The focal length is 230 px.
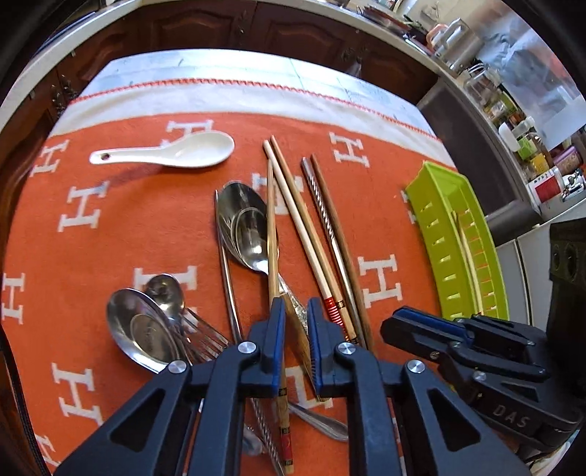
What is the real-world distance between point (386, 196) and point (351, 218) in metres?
0.066

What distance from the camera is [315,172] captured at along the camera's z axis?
0.203 m

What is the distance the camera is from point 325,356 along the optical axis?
0.075m

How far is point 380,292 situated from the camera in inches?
7.23

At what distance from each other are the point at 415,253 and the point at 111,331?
0.898ft

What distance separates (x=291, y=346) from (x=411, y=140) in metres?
0.360

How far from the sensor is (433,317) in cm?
11.8

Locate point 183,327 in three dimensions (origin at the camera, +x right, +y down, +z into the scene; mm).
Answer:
(-69, 50, 125)

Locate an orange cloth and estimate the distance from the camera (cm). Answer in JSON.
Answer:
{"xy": [128, 219], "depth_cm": 13.6}

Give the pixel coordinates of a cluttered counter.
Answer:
(501, 108)

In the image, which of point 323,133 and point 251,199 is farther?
point 323,133

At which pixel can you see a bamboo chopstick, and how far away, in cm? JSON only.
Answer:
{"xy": [272, 234], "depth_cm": 15.1}

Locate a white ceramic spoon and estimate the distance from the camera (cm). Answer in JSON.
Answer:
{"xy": [171, 150], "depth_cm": 15.7}

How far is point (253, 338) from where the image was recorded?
0.291 ft

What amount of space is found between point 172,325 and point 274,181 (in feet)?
0.448

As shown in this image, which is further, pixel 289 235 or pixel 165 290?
pixel 289 235

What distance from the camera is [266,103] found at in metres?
0.223

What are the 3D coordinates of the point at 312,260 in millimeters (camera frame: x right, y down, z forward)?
(16, 9, 168)

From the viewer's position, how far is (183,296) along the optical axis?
0.425 ft

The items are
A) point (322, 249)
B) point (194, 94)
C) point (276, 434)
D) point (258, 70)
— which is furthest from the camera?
point (258, 70)

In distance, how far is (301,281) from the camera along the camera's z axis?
0.164 metres
